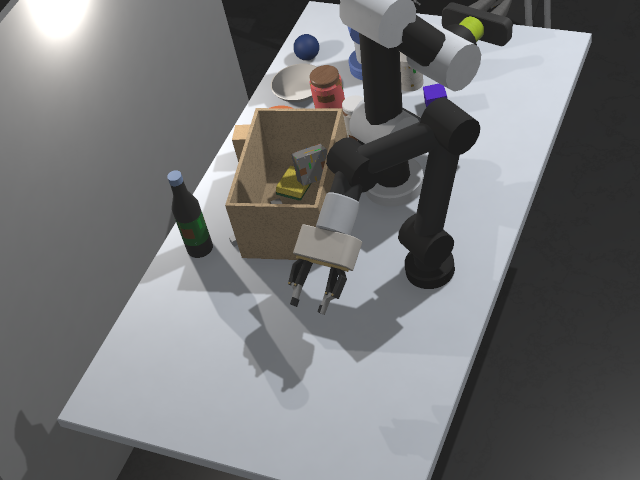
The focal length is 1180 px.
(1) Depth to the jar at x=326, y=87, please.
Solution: approx. 9.0 feet
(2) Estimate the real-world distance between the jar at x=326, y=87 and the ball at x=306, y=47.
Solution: approx. 0.9 feet
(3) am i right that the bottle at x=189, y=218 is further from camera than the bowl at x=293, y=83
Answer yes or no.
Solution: no
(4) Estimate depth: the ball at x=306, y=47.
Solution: approx. 9.8 feet
